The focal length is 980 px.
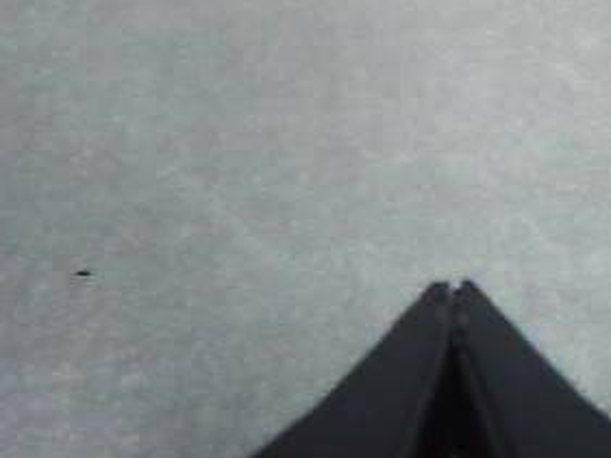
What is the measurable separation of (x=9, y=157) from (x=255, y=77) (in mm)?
87

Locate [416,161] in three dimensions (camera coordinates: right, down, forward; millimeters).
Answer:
(37, -22, 328)

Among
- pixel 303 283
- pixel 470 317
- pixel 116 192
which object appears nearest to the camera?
pixel 470 317

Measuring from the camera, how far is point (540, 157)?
327 mm

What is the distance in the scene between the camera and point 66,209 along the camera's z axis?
1.041 feet

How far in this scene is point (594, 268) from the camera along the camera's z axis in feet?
0.946

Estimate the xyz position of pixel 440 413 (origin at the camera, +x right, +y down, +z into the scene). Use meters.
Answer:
(0.015, 0.020, 0.109)

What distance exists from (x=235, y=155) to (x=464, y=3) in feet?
0.435

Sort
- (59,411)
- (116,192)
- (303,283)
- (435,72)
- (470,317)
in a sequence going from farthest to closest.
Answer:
(435,72) > (116,192) > (303,283) > (59,411) > (470,317)

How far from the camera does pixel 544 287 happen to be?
0.285 m

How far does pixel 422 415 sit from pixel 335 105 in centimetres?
26.2

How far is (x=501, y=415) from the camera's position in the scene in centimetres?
9.4

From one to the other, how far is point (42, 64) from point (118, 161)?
0.067 meters

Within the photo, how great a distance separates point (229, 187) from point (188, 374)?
0.072 m

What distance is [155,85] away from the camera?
1.193 ft

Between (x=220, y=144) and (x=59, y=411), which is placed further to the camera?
(x=220, y=144)

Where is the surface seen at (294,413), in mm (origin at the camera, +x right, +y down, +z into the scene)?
(-2, 46, 258)

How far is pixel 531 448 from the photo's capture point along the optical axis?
0.287 feet

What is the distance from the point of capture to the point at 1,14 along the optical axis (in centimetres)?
40.1

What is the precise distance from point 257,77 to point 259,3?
0.174 feet

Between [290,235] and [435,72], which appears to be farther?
[435,72]

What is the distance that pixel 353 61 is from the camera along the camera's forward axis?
37.2cm

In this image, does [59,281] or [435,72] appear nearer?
[59,281]
